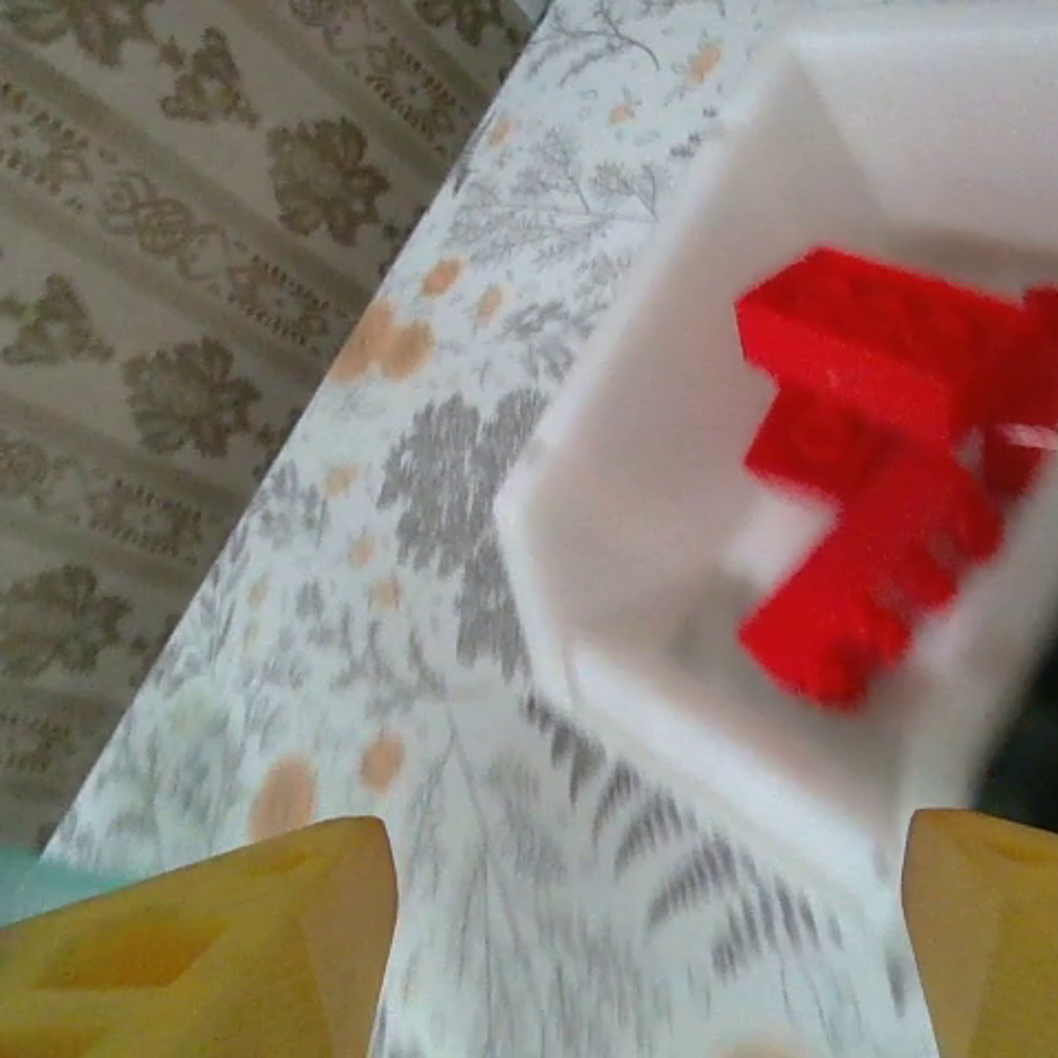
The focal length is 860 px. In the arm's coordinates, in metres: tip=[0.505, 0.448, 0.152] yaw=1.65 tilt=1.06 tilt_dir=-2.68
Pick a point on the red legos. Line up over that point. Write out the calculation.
Red legos: pixel (898, 486)
Spot straight below the gripper: (964, 922)
Gap right in the image ≈ 0.012 m (as if seen from straight overhead; perspective puts the point's pixel left of the landing spot)
Gap up in the image ≈ 0.089 m
Image right, in the arm's axes = (cos(yaw), sin(yaw)) = (cos(1.65), sin(1.65)) = (-0.079, 0.997)
Image up, in the arm's axes = (-sin(yaw), cos(yaw)) = (-0.997, -0.079)
Move = gap right × image right + gap up × image up = 0.012 × (-0.079, 0.997) + 0.089 × (-0.997, -0.079) = (-0.090, 0.005) m
Target = tip + move = (0.505, 0.448) + (-0.090, 0.005) = (0.415, 0.453) m
Distance to move = √((-0.090)² + 0.005²) = 0.090 m
Lined up already (within 0.02 m)? 0.090 ≥ 0.02, so no
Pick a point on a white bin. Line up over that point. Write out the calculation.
White bin: pixel (655, 549)
Spot straight below the gripper: (964, 922)
Gap right in the image ≈ -0.055 m
Gap up in the image ≈ 0.094 m
Image right, in the arm's axes = (cos(yaw), sin(yaw)) = (cos(1.65), sin(1.65)) = (-0.079, 0.997)
Image up, in the arm's axes = (-sin(yaw), cos(yaw)) = (-0.997, -0.079)
Move = gap right × image right + gap up × image up = -0.055 × (-0.079, 0.997) + 0.094 × (-0.997, -0.079) = (-0.089, -0.062) m
Target = tip + move = (0.505, 0.448) + (-0.089, -0.062) = (0.416, 0.386) m
Distance to move = √((-0.089)² + (-0.062)²) = 0.108 m
Lined up already (within 0.02 m)? 0.108 ≥ 0.02, so no
